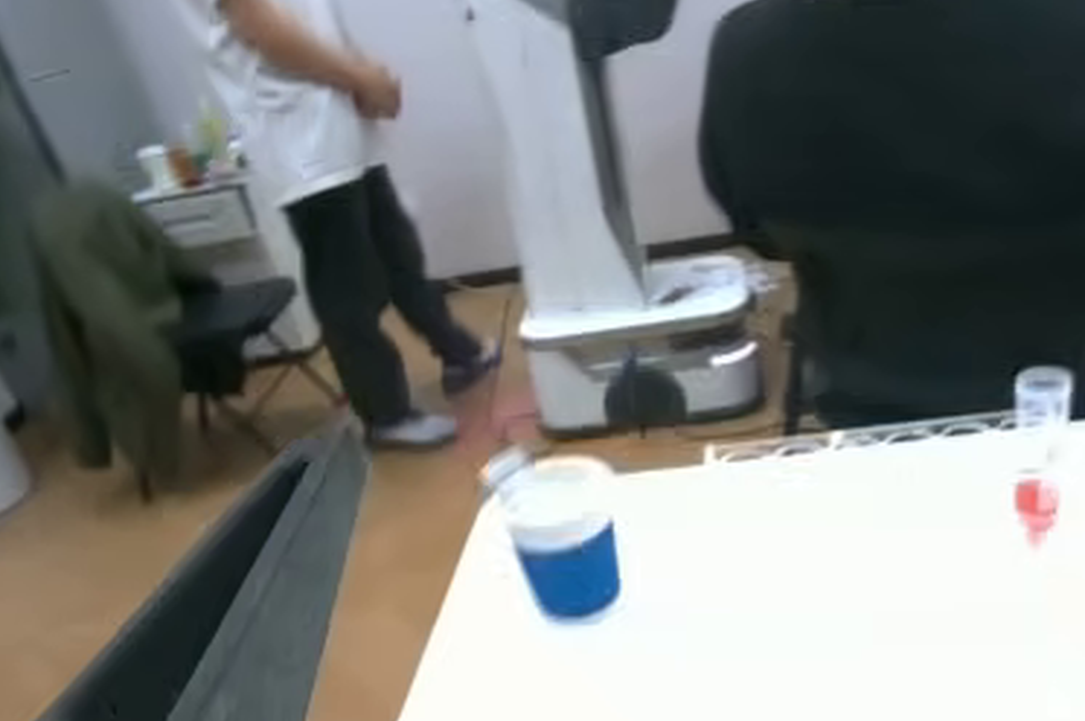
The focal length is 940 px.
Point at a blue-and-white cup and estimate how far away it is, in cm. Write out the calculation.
Location: (554, 495)
Opposite edges: (552, 461), (563, 617)
Span in the image = sqrt((563 - 552)^2 + (617 - 461)^2) = 156 px
Real span ≈ 10.4 cm
Depth = focal length * real span / span in the image = 940 * 10.4 / 156 = 62.7 cm
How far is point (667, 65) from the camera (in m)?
3.269
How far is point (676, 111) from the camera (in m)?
3.358
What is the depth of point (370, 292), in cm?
225.9
